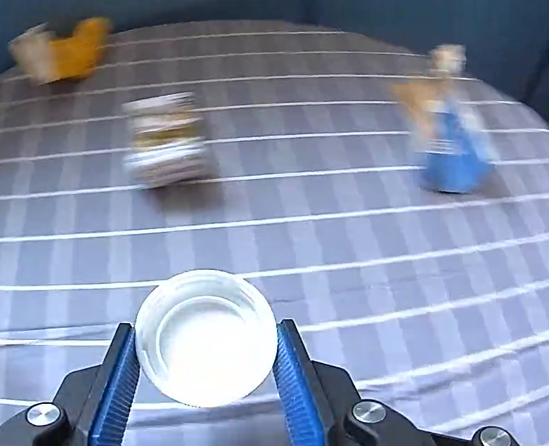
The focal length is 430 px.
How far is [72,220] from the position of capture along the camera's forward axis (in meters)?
0.183

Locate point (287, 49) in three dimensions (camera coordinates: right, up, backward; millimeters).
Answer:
(11, 115, -272)

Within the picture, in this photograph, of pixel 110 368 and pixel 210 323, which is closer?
pixel 110 368

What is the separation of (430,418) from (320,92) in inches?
7.29

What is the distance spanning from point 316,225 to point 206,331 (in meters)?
0.088

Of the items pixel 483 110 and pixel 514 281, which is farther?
pixel 483 110

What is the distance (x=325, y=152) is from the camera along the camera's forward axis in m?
0.221

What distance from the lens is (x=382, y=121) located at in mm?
239

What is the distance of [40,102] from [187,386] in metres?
0.203

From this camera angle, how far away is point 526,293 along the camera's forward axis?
0.607 feet

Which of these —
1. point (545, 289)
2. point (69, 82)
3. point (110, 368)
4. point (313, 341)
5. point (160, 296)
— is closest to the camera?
point (110, 368)

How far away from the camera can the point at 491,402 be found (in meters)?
0.154

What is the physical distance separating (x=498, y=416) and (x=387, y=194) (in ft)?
0.384

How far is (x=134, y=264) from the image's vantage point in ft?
0.574

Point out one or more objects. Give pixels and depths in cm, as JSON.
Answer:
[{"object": "blue-and-tan packet", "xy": [449, 140], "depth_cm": 20.6}, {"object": "squashed printed carton", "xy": [168, 147], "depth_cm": 18.6}, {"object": "small white cap", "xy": [203, 340], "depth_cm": 12.0}, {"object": "checked cloth", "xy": [347, 252], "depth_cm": 18.9}]

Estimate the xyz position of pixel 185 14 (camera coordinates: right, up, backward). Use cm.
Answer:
(-6.6, 16.6, -31.0)

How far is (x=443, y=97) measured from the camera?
0.222m

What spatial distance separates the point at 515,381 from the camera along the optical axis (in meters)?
0.160
